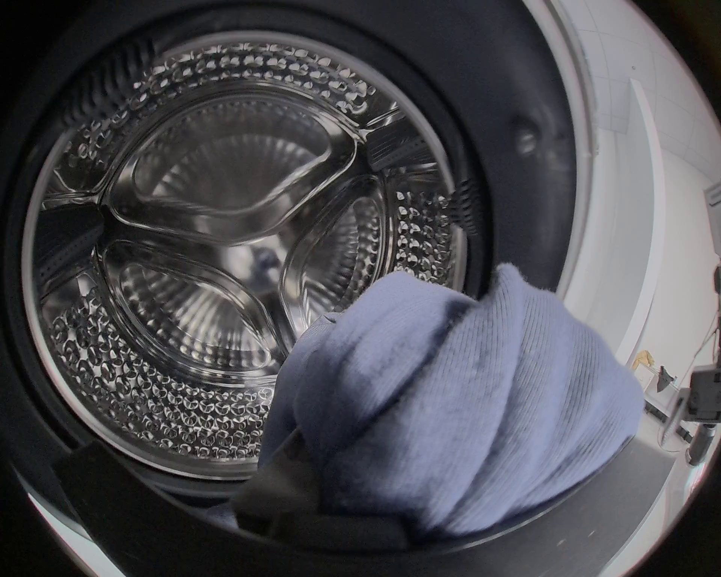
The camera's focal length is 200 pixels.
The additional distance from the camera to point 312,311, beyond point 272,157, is 11.9 cm.
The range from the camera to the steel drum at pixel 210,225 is 21.5 cm.
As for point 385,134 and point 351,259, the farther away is point 351,259.
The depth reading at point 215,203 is 21.0 cm.
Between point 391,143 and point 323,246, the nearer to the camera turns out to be point 391,143.
